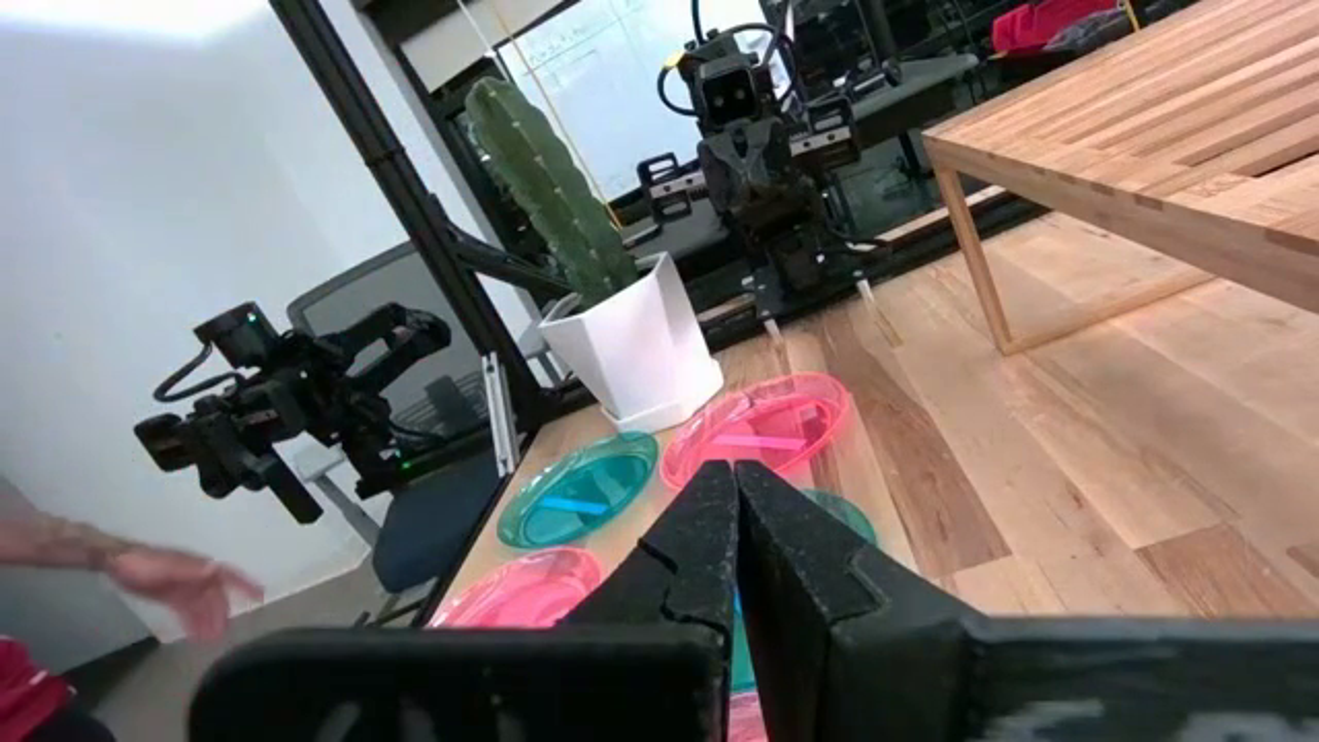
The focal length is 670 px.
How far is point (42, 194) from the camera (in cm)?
252.4
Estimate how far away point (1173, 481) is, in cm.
31.3
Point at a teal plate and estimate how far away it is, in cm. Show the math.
Location: (580, 493)
Edge pixels: (505, 543), (656, 442)
Span in the image = sqrt((656 - 505)^2 + (543 - 442)^2) = 182 px
True span: about 15.7 cm
Distance from the camera = focal length * true span / span in the image = 670 * 15.7 / 182 = 57.8 cm
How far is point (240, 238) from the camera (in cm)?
270.4
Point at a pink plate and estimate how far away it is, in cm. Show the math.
Location: (767, 423)
Edge pixels: (662, 464), (850, 401)
Span in the image = sqrt((850 - 662)^2 + (464 - 401)^2) = 198 px
True span: about 16.4 cm
Distance from the camera = focal length * true span / span in the image = 670 * 16.4 / 198 = 55.5 cm
